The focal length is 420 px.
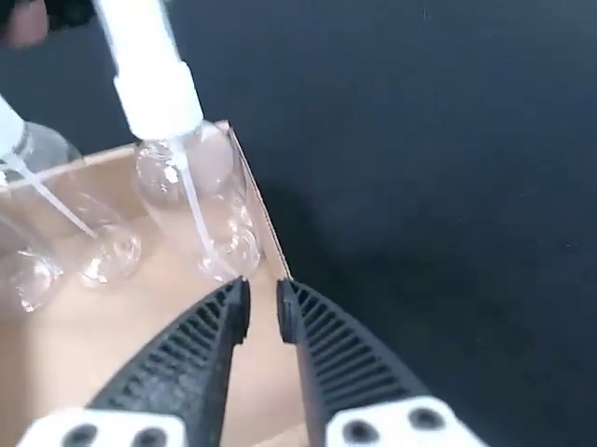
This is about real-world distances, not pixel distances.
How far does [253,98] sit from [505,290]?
0.580 feet

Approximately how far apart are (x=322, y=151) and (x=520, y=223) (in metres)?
0.112

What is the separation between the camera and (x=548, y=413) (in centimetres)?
18.6

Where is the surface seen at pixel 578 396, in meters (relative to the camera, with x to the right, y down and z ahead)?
(0.128, 0.080, 0.189)

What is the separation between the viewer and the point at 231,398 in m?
0.190

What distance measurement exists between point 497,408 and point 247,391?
4.36 inches

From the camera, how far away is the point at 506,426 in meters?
0.185

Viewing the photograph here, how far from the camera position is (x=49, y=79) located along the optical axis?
275 millimetres

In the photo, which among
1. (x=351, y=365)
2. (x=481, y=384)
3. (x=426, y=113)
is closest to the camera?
(x=351, y=365)

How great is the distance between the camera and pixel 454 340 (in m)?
0.199

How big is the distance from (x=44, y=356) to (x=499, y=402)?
0.689ft

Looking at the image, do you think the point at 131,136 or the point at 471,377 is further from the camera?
the point at 131,136

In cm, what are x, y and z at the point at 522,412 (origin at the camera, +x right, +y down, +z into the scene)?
(10.1, 8.5, 18.7)

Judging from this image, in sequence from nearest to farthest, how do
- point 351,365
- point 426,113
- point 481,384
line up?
point 351,365
point 481,384
point 426,113

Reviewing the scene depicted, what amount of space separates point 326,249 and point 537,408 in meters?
0.118

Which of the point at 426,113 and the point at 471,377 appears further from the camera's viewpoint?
the point at 426,113

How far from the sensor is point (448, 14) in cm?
28.5

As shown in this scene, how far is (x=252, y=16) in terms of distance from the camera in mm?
291

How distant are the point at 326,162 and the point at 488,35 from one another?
144mm

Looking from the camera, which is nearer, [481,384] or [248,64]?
[481,384]

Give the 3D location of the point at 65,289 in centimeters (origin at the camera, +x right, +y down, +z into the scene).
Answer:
(-11.4, 3.6, 21.4)

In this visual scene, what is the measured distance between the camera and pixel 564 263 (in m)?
0.213

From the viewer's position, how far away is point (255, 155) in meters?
0.244
